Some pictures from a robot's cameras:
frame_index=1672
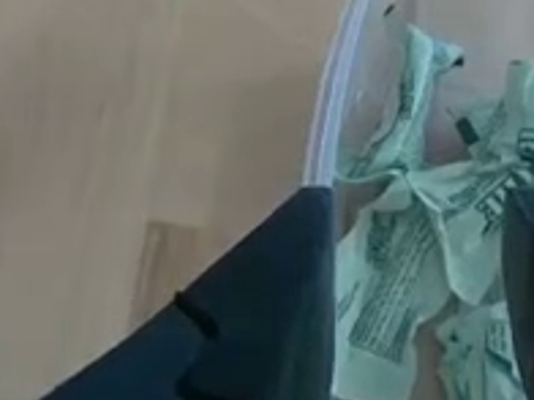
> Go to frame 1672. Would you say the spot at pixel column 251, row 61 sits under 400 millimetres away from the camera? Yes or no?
Yes
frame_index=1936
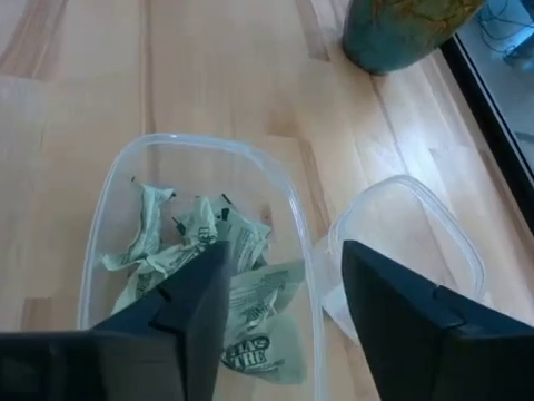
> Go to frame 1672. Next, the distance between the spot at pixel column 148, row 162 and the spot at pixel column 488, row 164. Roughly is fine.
Approximately 75 millimetres
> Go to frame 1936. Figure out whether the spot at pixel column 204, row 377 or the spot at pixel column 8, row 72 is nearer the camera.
The spot at pixel column 204, row 377
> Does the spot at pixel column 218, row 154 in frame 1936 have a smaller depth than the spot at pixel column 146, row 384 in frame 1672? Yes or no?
No
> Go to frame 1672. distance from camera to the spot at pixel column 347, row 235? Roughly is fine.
Approximately 196 millimetres
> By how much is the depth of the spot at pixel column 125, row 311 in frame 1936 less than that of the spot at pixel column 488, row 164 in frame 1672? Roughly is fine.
129 millimetres
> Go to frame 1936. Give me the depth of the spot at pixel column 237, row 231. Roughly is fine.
Approximately 178 millimetres
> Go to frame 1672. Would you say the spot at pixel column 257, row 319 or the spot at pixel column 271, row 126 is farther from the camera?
The spot at pixel column 271, row 126
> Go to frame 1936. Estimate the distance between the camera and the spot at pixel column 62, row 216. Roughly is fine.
Approximately 182 millimetres
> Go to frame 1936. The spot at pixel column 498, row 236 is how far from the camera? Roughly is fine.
Approximately 322 millimetres
